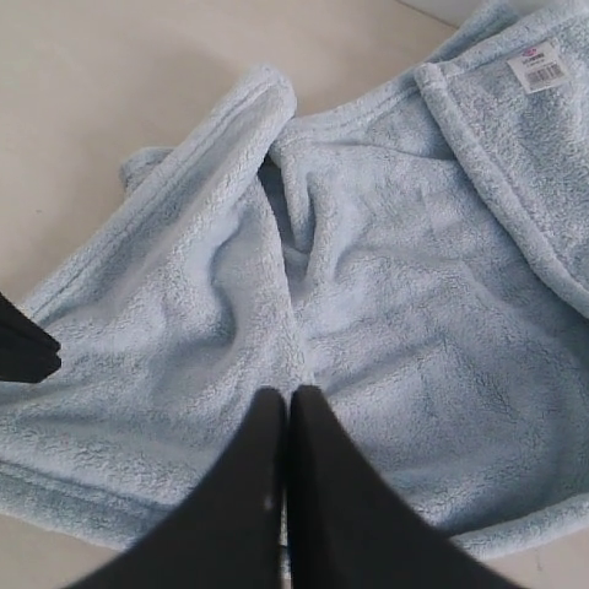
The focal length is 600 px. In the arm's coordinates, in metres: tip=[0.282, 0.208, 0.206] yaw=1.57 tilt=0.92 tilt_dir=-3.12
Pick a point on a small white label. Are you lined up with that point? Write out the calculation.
Small white label: at (540, 64)
Where the gripper would land if lowered vertically: (291, 564)
Error right in the picture ~ 0.170 m
Error up in the picture ~ 0.310 m
Picture right, in the arm's axes = (cos(yaw), sin(yaw)) = (cos(1.57), sin(1.57)) = (0.001, 1.000)
Picture up, in the arm's axes = (-sin(yaw), cos(yaw)) = (-1.000, 0.001)
Move = error right * picture right + error up * picture up = 0.170 * (0.001, 1.000) + 0.310 * (-1.000, 0.001) = (-0.310, 0.170) m
Target = tip + move = (0.282, 0.208) + (-0.310, 0.170) = (-0.028, 0.378) m
Distance to move = sqrt((-0.310)**2 + 0.170**2) = 0.354 m
Lined up (within 0.02 m)? 0.354 >= 0.02, so no
